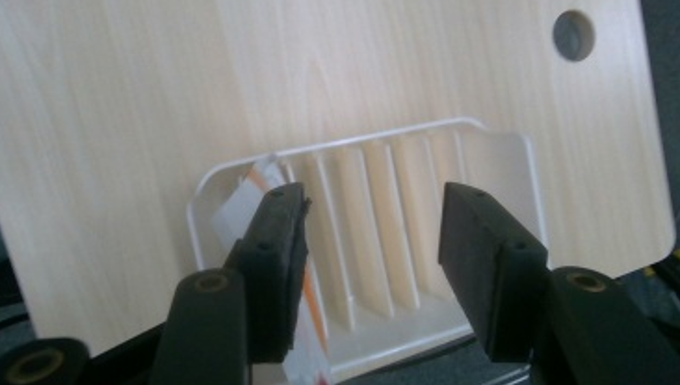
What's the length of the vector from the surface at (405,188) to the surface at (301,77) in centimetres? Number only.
12.9
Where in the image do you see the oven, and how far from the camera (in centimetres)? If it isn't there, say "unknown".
unknown
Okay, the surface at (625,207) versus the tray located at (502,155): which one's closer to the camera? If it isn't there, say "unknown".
tray located at (502,155)
